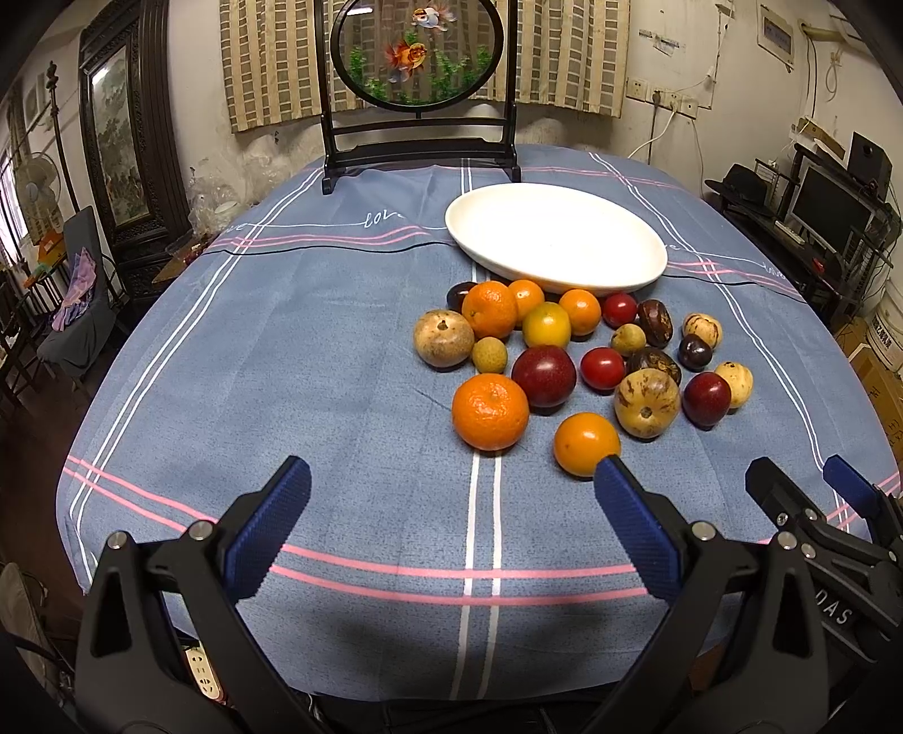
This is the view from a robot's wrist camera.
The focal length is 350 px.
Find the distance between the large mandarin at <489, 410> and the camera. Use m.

0.187 meters from the camera.

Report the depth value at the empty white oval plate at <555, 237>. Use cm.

I'd estimate 38.2 centimeters.

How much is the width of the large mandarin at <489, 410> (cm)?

roughly 4.5 centimeters

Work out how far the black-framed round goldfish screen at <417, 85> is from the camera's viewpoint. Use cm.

Depth: 47.5 centimeters.

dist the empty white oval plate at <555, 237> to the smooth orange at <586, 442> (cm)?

It's about 28.4 centimeters.

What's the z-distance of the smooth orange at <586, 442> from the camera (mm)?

Maybe 175 millimeters.

